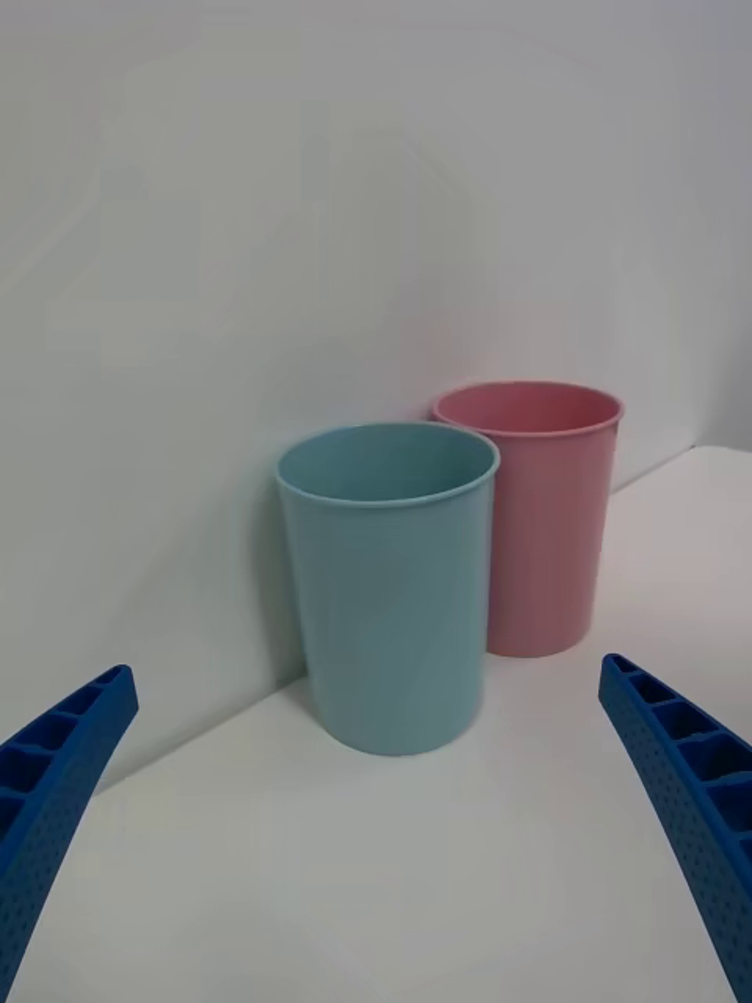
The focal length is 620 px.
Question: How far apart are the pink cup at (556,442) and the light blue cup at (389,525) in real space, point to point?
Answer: 6.8 inches

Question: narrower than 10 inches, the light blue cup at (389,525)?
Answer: yes

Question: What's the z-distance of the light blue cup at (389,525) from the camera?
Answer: 15.3 inches

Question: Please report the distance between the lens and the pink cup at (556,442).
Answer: 18.8 inches

